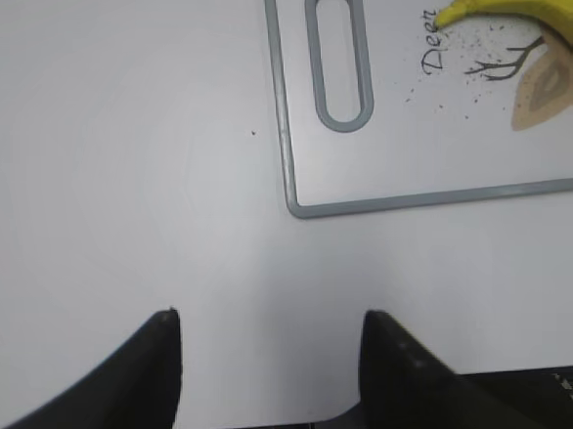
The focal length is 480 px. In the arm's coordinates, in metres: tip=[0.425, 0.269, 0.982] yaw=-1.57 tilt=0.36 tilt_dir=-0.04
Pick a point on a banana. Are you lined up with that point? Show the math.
Banana: pixel (551, 15)
Spot straight below the gripper: (262, 265)
Offset right in the picture ≈ 0.188 m
Offset up in the picture ≈ 0.169 m
Picture right, in the arm's axes = (cos(yaw), sin(yaw)) = (cos(-1.57), sin(-1.57)) = (0.001, -1.000)
Picture up, in the arm's axes = (-sin(yaw), cos(yaw)) = (1.000, 0.001)
Move = offset right × picture right + offset up × picture up = 0.188 × (0.001, -1.000) + 0.169 × (1.000, 0.001) = (0.169, -0.188) m
Target = tip + move = (0.425, 0.269) + (0.169, -0.188) = (0.594, 0.081) m
Distance to move = √(0.169² + (-0.188)²) = 0.253 m
Lined up (within 0.02 m)? 0.253 ≥ 0.02, so no
